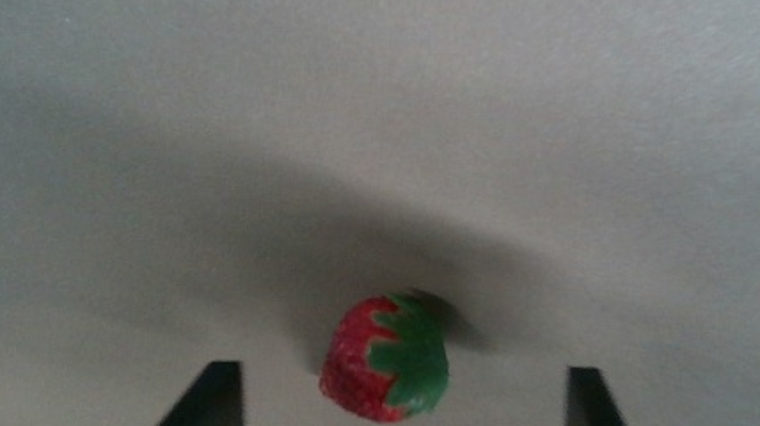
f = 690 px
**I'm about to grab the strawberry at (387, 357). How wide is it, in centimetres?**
Width-wise, the strawberry at (387, 357) comes in at 3.0 cm.

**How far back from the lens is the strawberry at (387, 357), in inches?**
Measured from the camera, the strawberry at (387, 357) is 6.5 in away.

